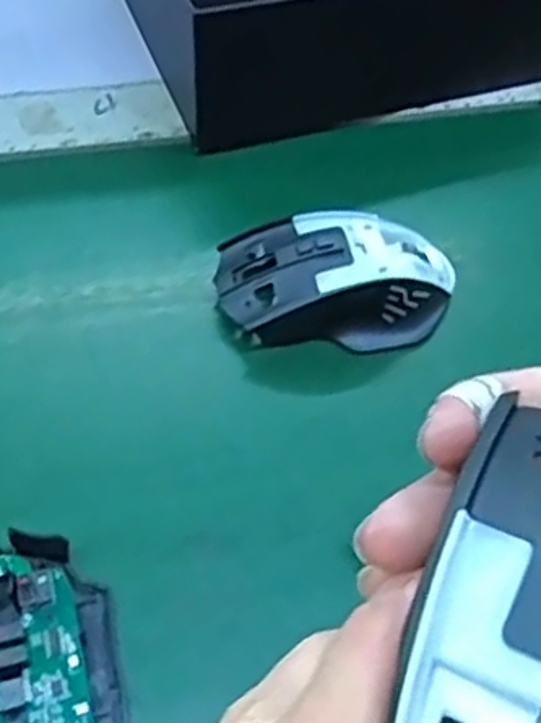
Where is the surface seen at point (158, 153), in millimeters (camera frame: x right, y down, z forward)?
(-63, -117, 512)

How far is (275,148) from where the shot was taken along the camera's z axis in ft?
1.711

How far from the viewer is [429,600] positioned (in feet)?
0.472

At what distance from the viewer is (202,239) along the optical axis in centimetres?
47.4

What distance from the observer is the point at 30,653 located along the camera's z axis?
331 mm

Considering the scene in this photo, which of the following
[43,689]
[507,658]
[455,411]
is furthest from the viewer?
[43,689]

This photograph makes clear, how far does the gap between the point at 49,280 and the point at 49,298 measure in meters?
0.012

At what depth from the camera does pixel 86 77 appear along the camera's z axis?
55.2cm

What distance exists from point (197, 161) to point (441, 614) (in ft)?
1.325

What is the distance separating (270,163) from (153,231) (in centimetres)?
8.5

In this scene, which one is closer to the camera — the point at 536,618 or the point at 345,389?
the point at 536,618

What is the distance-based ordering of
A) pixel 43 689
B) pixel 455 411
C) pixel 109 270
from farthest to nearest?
pixel 109 270
pixel 43 689
pixel 455 411

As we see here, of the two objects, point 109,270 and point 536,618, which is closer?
point 536,618

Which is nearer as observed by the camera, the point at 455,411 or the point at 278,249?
the point at 455,411

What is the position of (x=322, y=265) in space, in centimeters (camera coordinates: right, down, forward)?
(2.4, -4.4, 41.5)

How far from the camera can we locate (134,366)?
1.414ft

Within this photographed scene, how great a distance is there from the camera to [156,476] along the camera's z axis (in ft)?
1.330

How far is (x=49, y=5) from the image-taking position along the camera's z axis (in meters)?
0.599

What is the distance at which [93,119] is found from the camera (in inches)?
20.61

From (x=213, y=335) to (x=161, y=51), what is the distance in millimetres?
219

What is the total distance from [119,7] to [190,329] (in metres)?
0.270

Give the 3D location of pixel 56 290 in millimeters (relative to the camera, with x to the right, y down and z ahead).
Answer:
(-107, -36, 453)

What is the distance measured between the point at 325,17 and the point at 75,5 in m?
0.204
